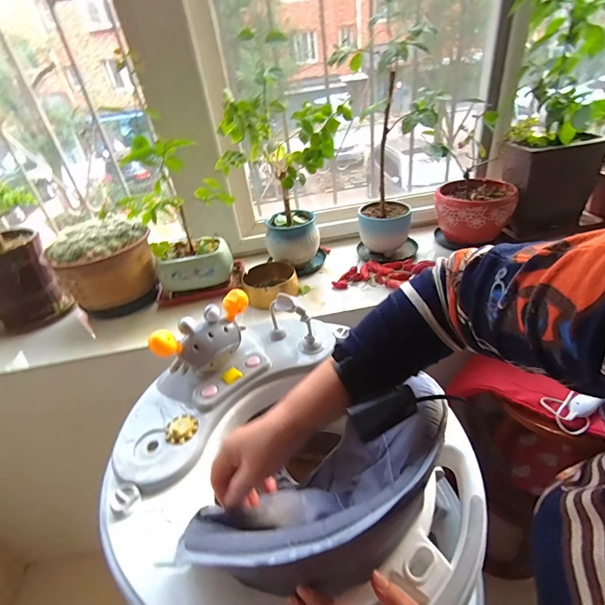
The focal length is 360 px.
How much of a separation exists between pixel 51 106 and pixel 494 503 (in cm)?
165.6

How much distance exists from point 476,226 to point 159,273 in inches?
32.13

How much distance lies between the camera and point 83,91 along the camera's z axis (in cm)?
96.7

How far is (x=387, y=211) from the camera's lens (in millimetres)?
996

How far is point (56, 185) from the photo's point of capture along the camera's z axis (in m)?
1.09

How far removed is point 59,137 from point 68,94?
0.13m

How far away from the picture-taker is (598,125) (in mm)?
930

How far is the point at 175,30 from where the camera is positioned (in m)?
0.80

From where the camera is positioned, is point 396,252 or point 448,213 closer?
point 448,213

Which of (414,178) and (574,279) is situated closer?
(574,279)

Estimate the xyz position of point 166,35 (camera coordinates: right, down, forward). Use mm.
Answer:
(-304, -597, 797)

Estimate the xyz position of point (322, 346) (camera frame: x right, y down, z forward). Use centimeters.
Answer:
(3.6, 7.9, 64.3)

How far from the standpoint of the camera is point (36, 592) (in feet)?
4.43

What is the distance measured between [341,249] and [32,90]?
95.0cm

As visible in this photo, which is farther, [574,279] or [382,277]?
[382,277]

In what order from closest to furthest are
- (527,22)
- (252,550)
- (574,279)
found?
(574,279)
(252,550)
(527,22)

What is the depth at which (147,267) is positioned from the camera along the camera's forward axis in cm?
90.2

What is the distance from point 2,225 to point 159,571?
3.694 feet

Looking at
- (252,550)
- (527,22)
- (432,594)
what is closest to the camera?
(252,550)

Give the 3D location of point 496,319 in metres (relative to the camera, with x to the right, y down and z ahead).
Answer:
(0.160, 0.014, 0.294)

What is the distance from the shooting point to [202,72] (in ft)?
2.80

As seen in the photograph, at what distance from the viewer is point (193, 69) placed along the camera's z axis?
33.09 inches

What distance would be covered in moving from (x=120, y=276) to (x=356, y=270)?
1.956 feet
